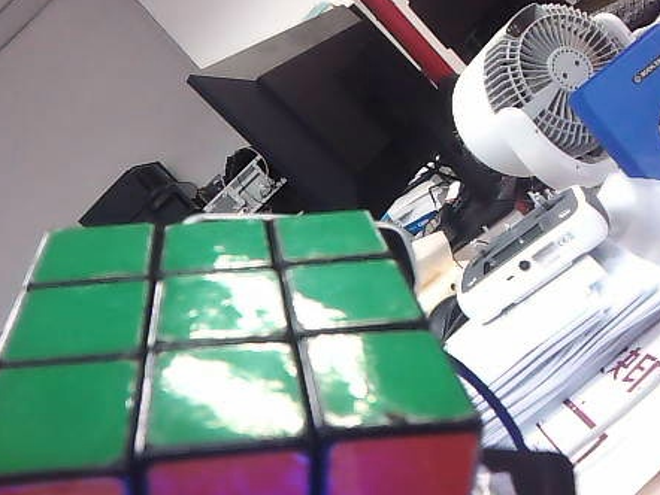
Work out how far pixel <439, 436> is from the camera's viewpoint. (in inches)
3.1
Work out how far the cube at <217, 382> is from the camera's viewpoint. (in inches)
3.1
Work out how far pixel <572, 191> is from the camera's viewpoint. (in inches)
28.7
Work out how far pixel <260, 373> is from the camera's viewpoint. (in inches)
3.2
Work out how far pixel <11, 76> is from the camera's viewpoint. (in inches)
139.5
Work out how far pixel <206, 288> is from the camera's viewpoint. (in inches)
3.9
